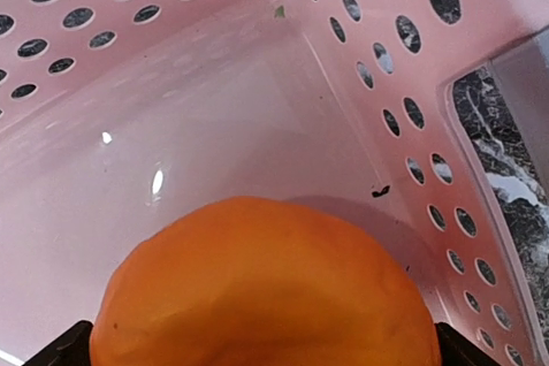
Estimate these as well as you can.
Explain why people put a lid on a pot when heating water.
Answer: A lid traps heat and steam, so the water boils sooner.
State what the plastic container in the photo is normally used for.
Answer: It is normally used for holding and carrying small items.
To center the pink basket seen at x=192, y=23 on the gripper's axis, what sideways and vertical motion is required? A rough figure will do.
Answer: Jog 23 mm left and 72 mm up.
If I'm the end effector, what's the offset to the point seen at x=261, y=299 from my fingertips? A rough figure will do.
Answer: Go 0 mm left, 34 mm up and 13 mm back.
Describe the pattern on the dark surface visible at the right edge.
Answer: White marble-like veining
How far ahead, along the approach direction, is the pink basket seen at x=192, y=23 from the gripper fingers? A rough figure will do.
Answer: Roughly 64 mm.
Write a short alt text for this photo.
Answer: A rounded orange object in front of the inside of a pink plastic basket with oval holes.
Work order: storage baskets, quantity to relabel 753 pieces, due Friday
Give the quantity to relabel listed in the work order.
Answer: 753 pieces
